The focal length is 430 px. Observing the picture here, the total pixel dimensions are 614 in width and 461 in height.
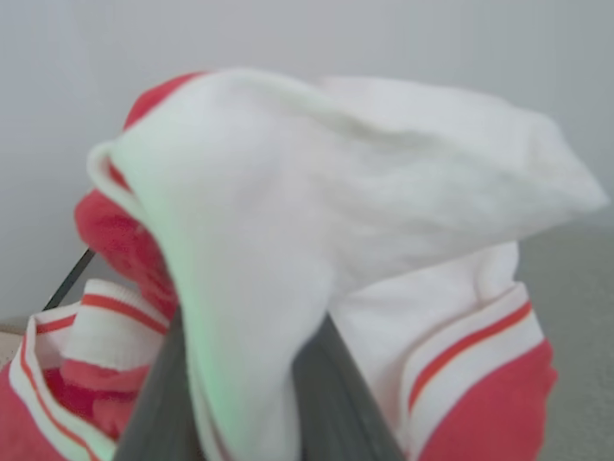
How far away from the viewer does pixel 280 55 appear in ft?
1.53

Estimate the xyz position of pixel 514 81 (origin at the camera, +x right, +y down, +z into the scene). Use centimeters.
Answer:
(20.3, -14.7, 43.0)

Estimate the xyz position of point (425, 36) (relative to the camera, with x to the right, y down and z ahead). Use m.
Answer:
(0.115, -0.189, 0.414)

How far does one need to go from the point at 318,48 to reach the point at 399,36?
0.280 feet

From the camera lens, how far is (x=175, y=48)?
495 mm

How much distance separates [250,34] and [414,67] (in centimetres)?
18.2

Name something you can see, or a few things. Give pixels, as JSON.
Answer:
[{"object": "garment", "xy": [305, 188]}]

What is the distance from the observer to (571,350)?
341 mm

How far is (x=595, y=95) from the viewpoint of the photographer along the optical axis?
42.3 cm

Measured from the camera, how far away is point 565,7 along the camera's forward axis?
0.36 m

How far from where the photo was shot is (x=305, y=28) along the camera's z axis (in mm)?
436

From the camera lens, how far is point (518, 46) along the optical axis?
401mm

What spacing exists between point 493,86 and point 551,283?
0.20 metres

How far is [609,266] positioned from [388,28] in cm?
28.9

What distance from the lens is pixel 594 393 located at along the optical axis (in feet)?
1.05
